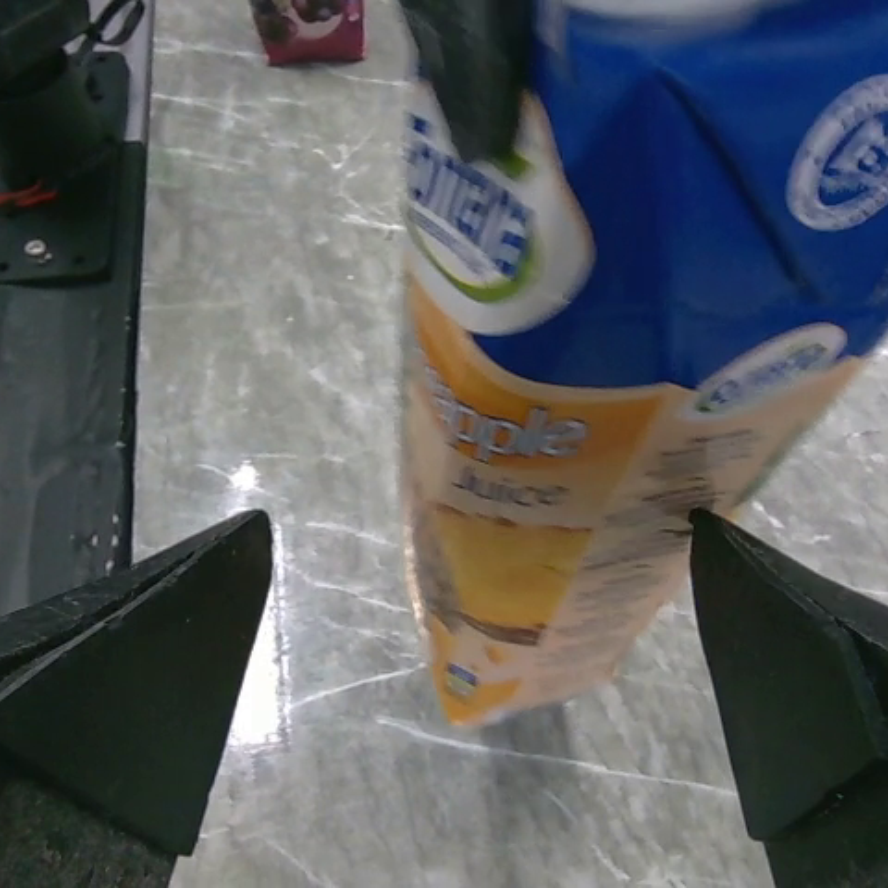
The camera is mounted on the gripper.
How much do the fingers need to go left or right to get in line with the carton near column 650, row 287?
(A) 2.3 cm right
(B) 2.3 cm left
A

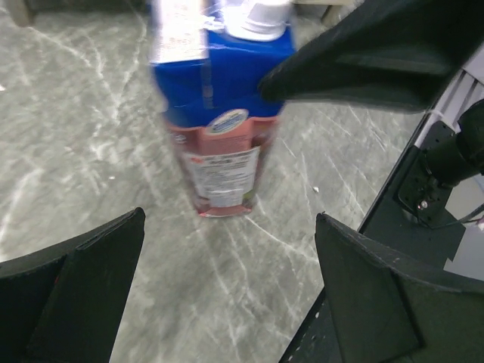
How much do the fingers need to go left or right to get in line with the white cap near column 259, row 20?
1.3 cm right

